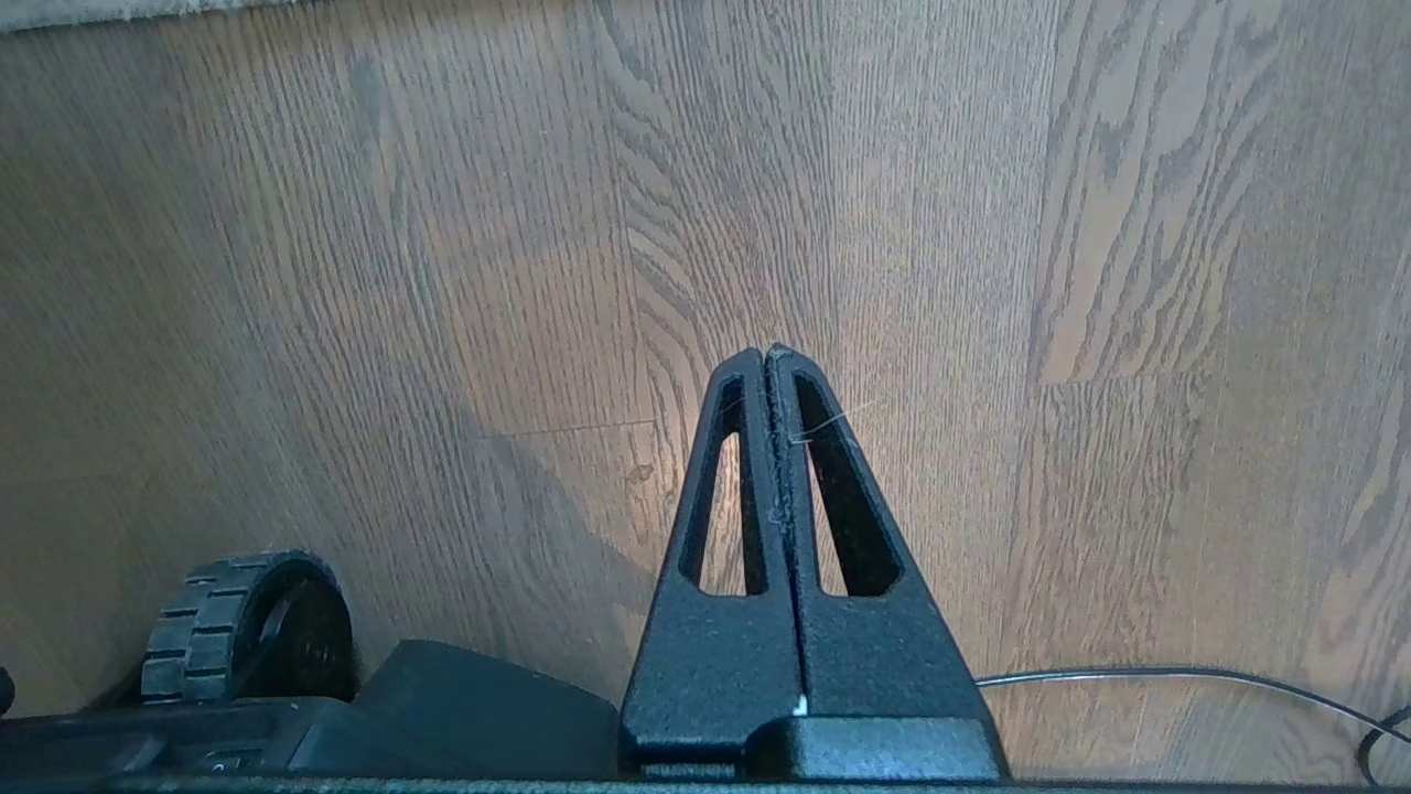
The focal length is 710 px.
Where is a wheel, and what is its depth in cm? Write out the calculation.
Pixel: (251, 635)
Opposite edges: (153, 629), (349, 625)
Size in pixels = √((349 − 153)² + (629 − 625)²) = 196 px
Real size ≈ 12.4 cm
Depth = focal length × real size / size in pixels = 710 × 12.4 / 196 = 44.9 cm
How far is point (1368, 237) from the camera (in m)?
0.433
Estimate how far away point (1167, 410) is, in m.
0.477
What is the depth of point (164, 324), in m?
0.456
